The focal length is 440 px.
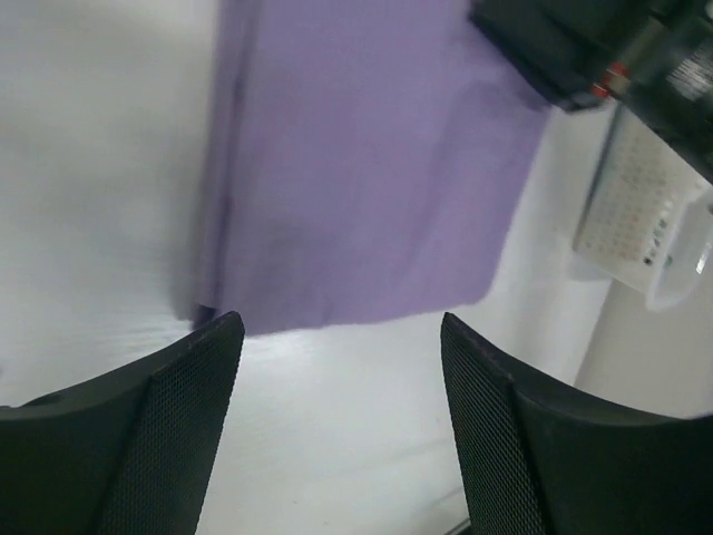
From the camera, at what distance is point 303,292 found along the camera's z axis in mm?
254

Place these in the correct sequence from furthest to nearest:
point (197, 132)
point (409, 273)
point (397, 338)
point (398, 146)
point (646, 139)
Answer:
1. point (646, 139)
2. point (397, 338)
3. point (409, 273)
4. point (398, 146)
5. point (197, 132)

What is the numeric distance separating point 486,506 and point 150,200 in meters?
0.17

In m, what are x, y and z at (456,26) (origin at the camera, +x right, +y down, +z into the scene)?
(0.060, -0.148, 0.261)

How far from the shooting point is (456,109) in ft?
0.92

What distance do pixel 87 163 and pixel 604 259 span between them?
1.745 ft

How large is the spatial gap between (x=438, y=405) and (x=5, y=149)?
37.9cm

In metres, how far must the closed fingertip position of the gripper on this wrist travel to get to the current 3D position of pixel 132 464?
0.08

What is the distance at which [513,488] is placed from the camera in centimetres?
8.2

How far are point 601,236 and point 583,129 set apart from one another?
14.2 cm

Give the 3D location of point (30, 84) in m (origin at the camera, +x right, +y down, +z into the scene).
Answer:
(-0.113, -0.065, 0.150)

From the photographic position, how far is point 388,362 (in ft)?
1.13

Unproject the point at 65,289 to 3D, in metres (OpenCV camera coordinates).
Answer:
(-0.119, 0.007, 0.177)

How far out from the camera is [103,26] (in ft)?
0.52

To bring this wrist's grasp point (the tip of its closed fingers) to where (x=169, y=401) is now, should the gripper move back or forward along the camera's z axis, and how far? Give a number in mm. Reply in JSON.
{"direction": "back", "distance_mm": 55}

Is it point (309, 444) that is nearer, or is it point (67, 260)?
point (67, 260)

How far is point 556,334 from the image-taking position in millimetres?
589

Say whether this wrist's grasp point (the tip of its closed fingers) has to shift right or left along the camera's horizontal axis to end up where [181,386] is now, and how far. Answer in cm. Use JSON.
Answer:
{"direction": "left", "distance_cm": 3.4}

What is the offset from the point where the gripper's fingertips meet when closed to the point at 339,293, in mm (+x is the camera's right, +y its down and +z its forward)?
(-5, -3, 123)

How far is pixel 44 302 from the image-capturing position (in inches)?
6.82

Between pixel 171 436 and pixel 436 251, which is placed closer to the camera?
pixel 171 436

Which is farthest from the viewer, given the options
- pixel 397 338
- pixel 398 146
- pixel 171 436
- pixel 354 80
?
pixel 397 338

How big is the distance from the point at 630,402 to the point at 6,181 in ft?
2.78

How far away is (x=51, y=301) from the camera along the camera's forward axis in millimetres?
175

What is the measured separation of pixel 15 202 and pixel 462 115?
0.25 meters

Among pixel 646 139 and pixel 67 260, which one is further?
pixel 646 139

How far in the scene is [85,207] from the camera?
172mm
